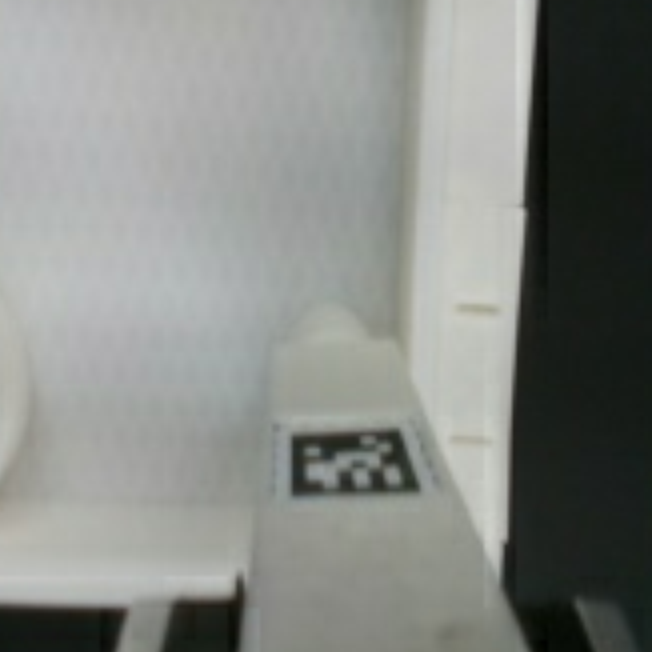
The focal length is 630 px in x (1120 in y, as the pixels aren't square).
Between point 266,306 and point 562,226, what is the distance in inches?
3.49

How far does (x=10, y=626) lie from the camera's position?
0.639 feet

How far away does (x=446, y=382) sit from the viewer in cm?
16.4

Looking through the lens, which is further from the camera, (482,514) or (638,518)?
(638,518)

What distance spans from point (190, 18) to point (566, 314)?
120 millimetres

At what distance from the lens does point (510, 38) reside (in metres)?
0.15

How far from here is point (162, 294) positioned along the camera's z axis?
18.2 centimetres

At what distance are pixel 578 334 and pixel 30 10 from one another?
0.542 ft

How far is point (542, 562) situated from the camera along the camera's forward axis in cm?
19.9

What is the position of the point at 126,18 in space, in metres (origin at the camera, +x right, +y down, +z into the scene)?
(-0.055, -0.047, 0.173)

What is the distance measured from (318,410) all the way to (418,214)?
0.05 metres

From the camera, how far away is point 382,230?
18.3cm

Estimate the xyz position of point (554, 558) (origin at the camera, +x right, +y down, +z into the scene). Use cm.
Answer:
(7.2, 4.1, 20.0)

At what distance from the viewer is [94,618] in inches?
7.71

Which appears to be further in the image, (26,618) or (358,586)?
(26,618)

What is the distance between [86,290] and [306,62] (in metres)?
0.07

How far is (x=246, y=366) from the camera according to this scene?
186 millimetres

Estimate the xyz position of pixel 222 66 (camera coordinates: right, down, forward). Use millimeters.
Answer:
(-29, -41, 176)

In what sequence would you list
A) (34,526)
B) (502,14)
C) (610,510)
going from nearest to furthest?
(502,14) < (34,526) < (610,510)

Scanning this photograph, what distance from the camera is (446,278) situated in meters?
0.16

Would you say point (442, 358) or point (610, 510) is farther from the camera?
point (610, 510)

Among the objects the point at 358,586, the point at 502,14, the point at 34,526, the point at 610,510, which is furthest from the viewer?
the point at 610,510

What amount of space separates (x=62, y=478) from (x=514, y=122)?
0.453 feet
